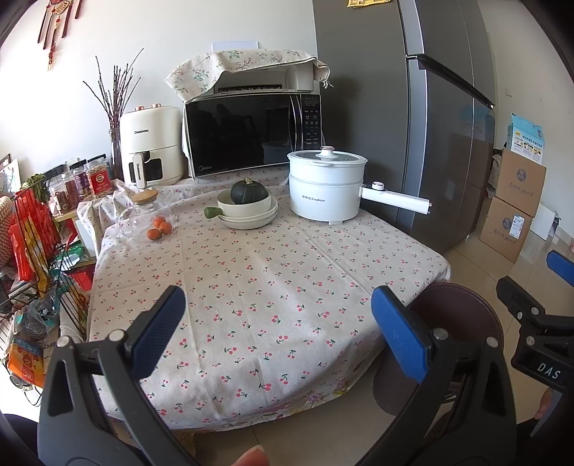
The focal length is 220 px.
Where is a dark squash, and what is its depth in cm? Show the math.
Position in the image: (246, 191)
Opposite edges: (231, 199), (262, 185)
Span in pixels = √((262 - 231)² + (199 - 185)²) = 34 px
True span ≈ 8.8 cm
Depth = focal length · true span / span in pixels = 220 · 8.8 / 34 = 56.9 cm
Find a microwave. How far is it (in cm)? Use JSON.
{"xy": [232, 131], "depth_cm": 60.8}
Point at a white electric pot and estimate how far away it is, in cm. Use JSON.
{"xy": [327, 188], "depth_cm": 53.0}
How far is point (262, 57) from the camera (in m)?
0.50
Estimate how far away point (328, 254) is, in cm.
45.8
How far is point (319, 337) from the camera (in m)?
0.27
